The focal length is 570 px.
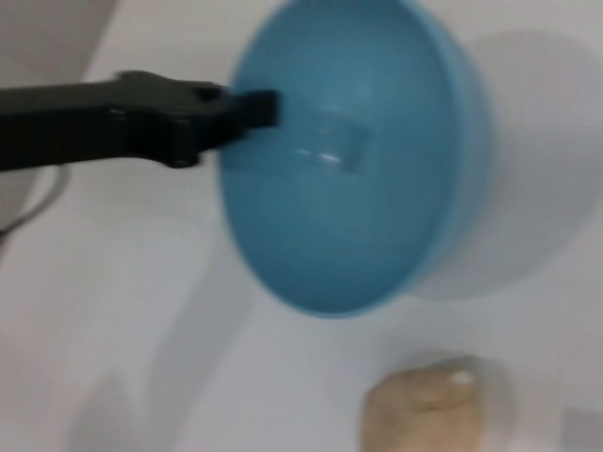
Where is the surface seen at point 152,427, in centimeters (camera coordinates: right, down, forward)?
(-11.5, 14.7, 42.4)

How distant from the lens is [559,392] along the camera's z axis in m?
0.26

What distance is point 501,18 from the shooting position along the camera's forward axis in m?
0.35

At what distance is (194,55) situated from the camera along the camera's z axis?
21.88 inches

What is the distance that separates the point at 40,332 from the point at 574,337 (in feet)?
1.62

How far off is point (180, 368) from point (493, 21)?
0.32 meters

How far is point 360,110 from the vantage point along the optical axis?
0.31 m

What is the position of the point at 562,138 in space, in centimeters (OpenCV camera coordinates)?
(13.3, -4.6, 30.1)

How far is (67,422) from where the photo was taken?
49.2 centimetres

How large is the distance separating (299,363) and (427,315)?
9.1cm

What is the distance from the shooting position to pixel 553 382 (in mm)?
265

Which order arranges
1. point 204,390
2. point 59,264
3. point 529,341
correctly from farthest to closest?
point 59,264, point 204,390, point 529,341

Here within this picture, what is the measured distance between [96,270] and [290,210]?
0.975 ft

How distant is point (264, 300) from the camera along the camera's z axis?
0.40m

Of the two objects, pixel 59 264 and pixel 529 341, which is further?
pixel 59 264

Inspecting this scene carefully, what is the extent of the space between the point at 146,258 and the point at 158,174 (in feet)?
0.26

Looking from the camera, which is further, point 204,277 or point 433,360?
point 204,277

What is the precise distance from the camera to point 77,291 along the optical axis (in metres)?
0.55

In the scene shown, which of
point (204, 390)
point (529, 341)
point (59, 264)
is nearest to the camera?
point (529, 341)

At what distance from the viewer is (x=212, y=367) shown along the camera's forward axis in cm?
40.5

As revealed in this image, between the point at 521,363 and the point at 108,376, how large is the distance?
13.34 inches

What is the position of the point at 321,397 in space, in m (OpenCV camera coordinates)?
(0.008, 0.102, 0.341)
